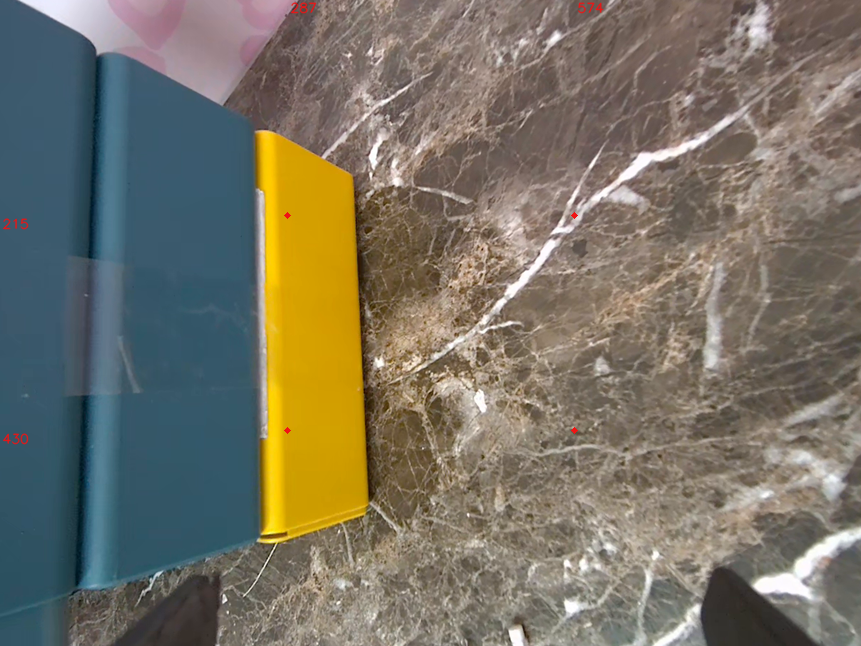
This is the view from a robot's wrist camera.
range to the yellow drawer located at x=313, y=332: 27.1 cm
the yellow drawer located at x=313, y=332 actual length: 20.1 cm
